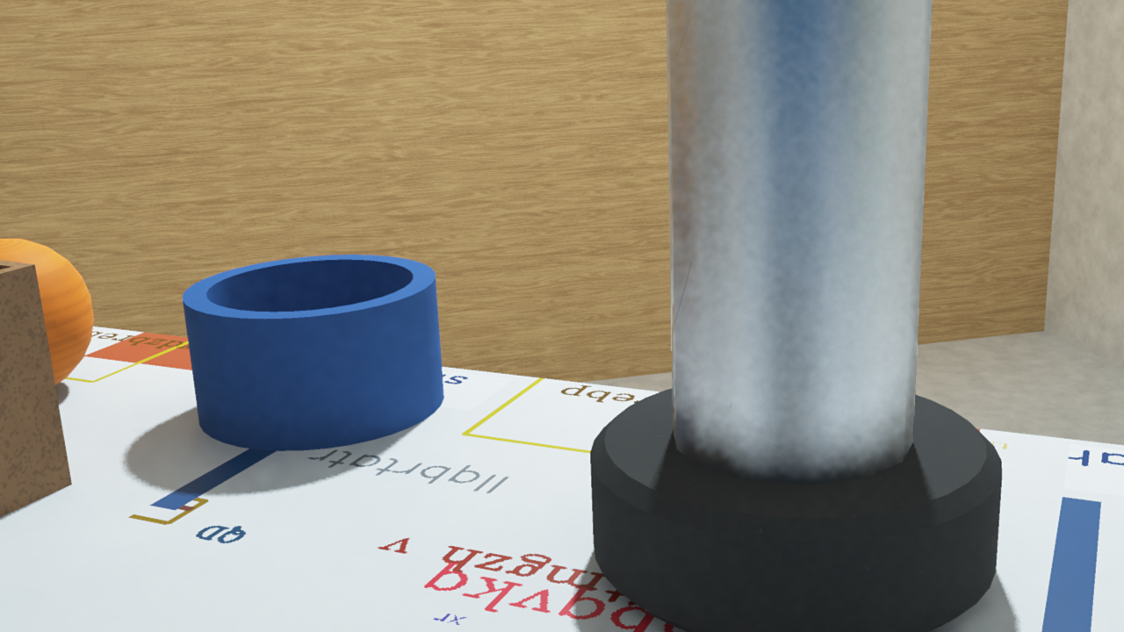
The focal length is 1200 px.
As for the surface at column 662, row 180 and the surface at column 624, row 614, the farther away is the surface at column 662, row 180.
As for the surface at column 775, row 232 and the surface at column 41, row 73, the farther away is the surface at column 41, row 73.
Of the surface at column 627, row 244 and the surface at column 672, row 558, the camera is closer to the surface at column 672, row 558.
Measured in 3D, the distance from the surface at column 662, row 180 to the surface at column 624, row 614 is 2959 mm.
